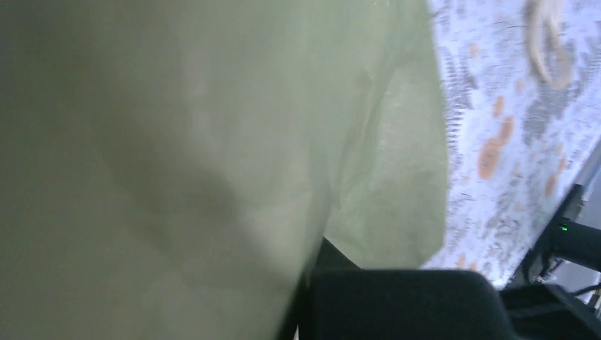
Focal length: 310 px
<question>Depth of the spot at pixel [219, 190] from the viewer?</question>
<answer>about 13.4 cm</answer>
<question>Can you estimate how far the spot at pixel [275, 168] is from the spot at pixel [20, 125]?</question>
<answer>about 9.3 cm</answer>
<question>Could you estimate how far the spot at pixel [186, 254] is from the camera?</question>
<answer>about 13.1 cm</answer>
<question>Say which is nearer to the lens: the spot at pixel [275, 168] or the spot at pixel [523, 295].</question>
<answer>the spot at pixel [275, 168]</answer>
<question>What is the depth value of the spot at pixel [20, 125]?</question>
<answer>about 9.6 cm</answer>
<question>Tell me how far it is between the spot at pixel [186, 254] and the spot at pixel [523, 295].</question>
<answer>about 22.9 cm</answer>
